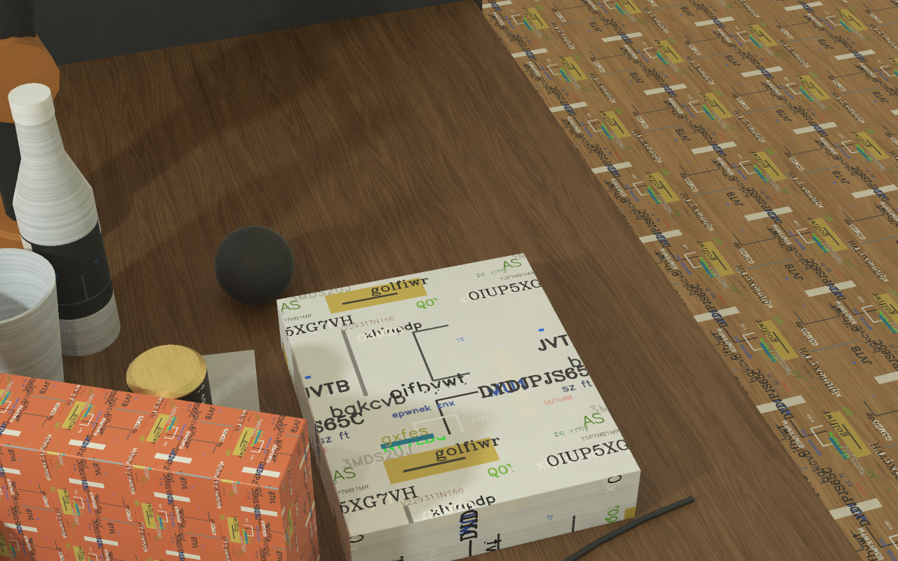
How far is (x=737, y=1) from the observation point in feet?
10.894

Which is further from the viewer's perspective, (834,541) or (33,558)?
(834,541)

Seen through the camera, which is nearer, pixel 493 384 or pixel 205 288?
pixel 493 384

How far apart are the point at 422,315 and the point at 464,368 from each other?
0.067 metres

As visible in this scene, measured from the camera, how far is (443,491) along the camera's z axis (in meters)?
0.942

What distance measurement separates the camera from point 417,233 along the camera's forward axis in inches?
48.95

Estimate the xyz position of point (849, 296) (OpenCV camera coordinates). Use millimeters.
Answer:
(724, 30, 2489)

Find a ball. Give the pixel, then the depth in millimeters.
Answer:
[254, 265], 1123 millimeters

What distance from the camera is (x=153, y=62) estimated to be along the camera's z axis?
4.816 feet

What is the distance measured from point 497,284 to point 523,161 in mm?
251

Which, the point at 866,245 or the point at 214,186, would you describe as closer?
the point at 214,186

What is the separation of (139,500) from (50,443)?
0.064m

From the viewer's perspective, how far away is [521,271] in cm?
112.3

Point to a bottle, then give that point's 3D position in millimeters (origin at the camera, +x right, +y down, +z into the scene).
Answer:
[62, 225], at (-290, -41, 1036)

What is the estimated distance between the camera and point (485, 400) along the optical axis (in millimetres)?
1010

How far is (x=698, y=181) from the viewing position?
108.64 inches

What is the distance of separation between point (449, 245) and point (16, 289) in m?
0.376

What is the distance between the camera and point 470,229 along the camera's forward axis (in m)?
1.248

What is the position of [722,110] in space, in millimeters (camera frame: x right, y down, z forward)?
(586, -365, 2956)
